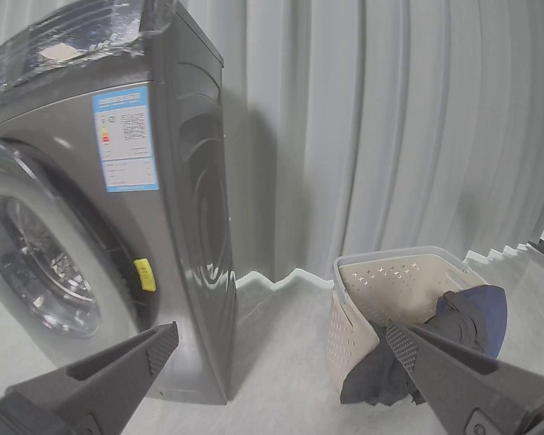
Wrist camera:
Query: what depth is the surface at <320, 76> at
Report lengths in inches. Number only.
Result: 27.0
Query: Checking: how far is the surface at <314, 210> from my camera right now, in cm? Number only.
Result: 88.6
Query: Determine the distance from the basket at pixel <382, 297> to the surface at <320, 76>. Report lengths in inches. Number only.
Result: 30.1
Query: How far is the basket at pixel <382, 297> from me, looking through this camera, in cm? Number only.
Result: 63.6
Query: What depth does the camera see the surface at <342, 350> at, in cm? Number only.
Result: 48.1
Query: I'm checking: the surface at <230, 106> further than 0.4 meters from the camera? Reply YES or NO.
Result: YES
